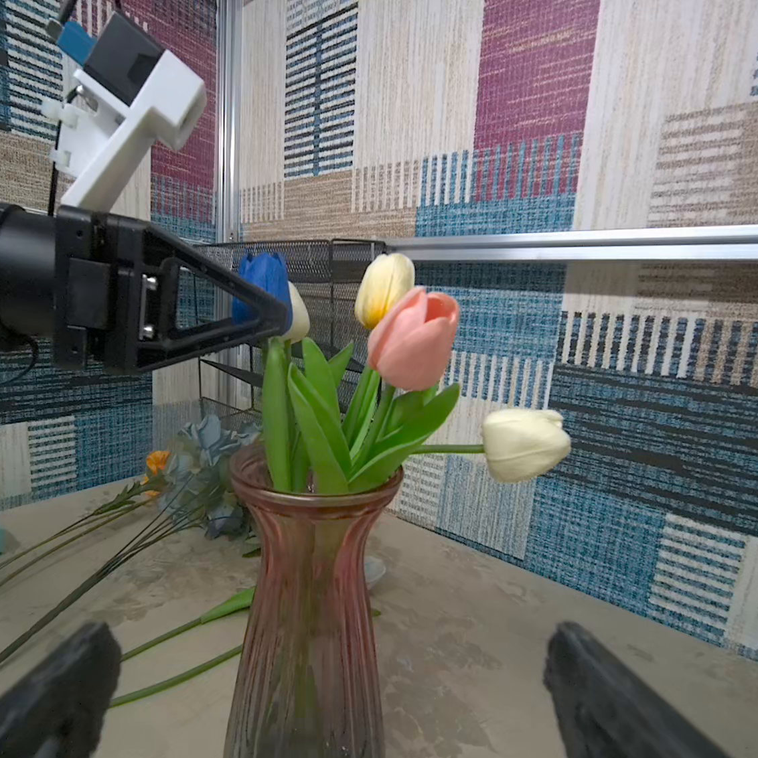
Aligning the claw with the yellow tulip located at x=389, y=274 in the end effector's frame takes 3.7 cm right and 2.8 cm up.
Relative to my fingers, the blue tulip located at x=268, y=272 is on my left.
The forward distance from the fingertips along the gripper's axis to the blue tulip located at x=268, y=272 is 21.5 cm.
The remaining forward travel before the fingers are even with the white tulip located at x=523, y=436 is 13.0 cm.
To face the pink tulip located at x=412, y=339 head-on, the hand should translate 3.3 cm right and 2.7 cm up.
Along the gripper's pointing direction, the pink tulip located at x=412, y=339 lies ahead of the fingertips by 10.3 cm.
